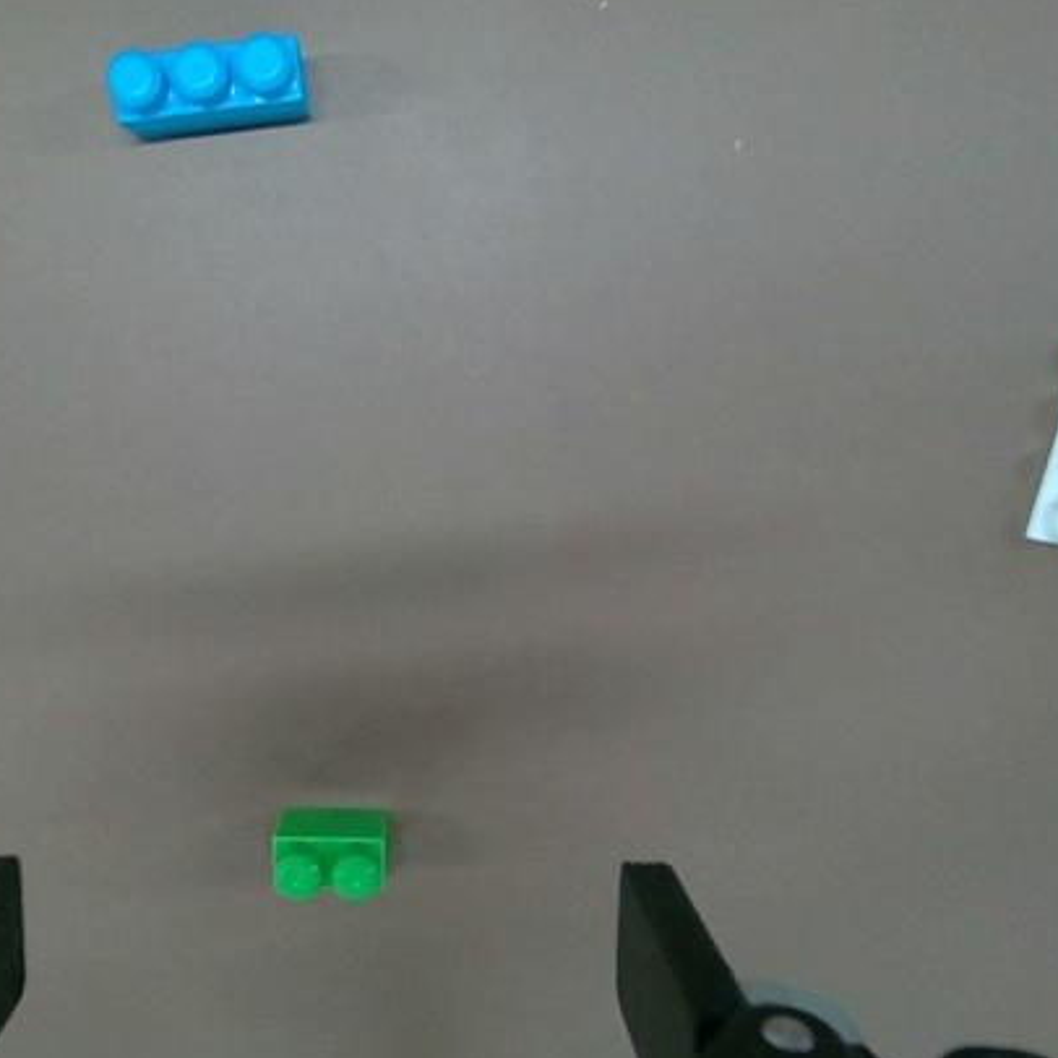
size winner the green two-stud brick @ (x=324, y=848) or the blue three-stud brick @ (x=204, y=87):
The blue three-stud brick.
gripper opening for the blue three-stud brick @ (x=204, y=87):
4.5 centimeters.
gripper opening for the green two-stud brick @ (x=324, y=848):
4.3 centimeters.
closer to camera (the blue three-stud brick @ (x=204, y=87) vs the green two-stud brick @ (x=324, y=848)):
The blue three-stud brick.
